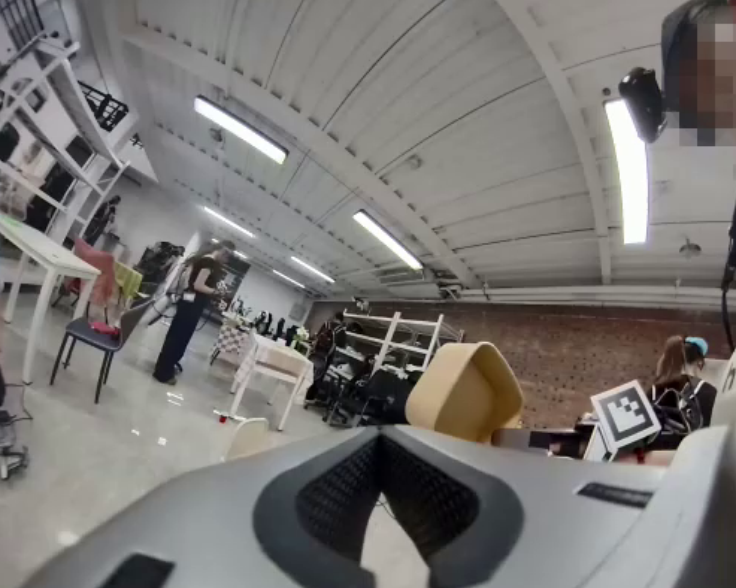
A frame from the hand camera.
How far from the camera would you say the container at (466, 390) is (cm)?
23.0 cm

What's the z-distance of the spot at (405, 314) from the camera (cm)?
449.1 cm

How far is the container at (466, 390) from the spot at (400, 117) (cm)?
207.8 cm

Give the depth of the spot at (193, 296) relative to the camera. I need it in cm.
177.6 cm

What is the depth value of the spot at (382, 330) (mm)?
4664 mm

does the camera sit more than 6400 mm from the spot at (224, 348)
no

